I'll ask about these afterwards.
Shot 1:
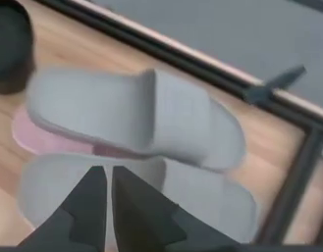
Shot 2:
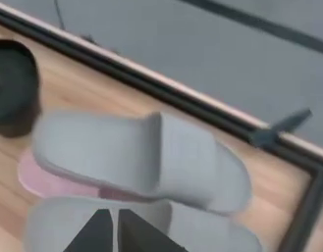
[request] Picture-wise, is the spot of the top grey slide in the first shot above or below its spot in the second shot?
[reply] Above.
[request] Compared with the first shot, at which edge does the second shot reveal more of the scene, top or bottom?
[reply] Top.
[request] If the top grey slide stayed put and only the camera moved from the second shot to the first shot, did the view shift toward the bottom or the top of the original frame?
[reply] The bottom.
